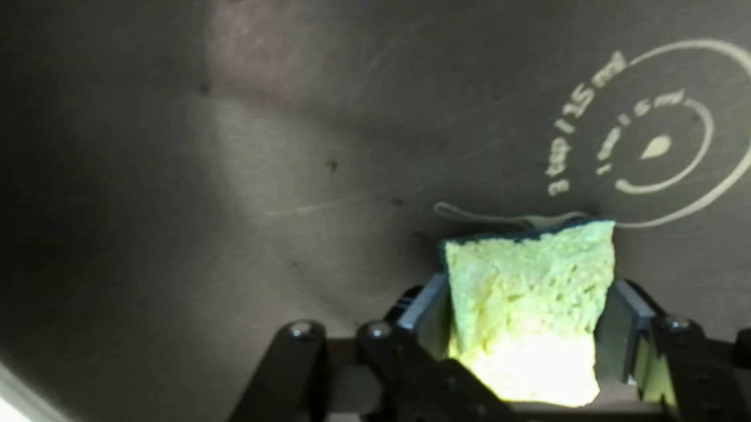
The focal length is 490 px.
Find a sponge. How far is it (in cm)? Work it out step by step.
Position in the image: (529, 281)
Edges: (454, 313), (601, 313)
Size in the image = 601 - 454 = 147 px
Physical size ≈ 4.5 cm
Depth = focal length · physical size / size in the image = 490 · 4.5 / 147 = 15.0 cm
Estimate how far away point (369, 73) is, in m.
0.12
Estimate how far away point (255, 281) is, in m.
0.16
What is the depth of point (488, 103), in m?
0.13
